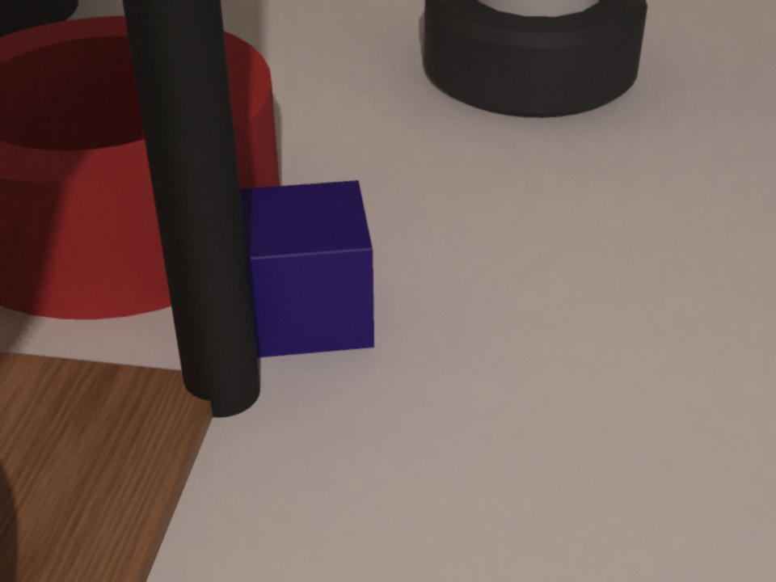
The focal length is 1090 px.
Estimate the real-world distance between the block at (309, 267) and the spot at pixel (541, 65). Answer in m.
0.16 m

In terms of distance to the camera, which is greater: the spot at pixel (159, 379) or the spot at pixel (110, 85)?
the spot at pixel (110, 85)

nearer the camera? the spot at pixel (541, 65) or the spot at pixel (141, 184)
the spot at pixel (141, 184)

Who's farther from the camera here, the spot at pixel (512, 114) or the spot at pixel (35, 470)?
the spot at pixel (512, 114)

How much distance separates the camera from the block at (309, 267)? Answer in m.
0.29 m

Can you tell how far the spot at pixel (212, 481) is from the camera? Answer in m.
0.27 m

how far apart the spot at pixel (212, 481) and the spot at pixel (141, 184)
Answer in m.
0.09 m

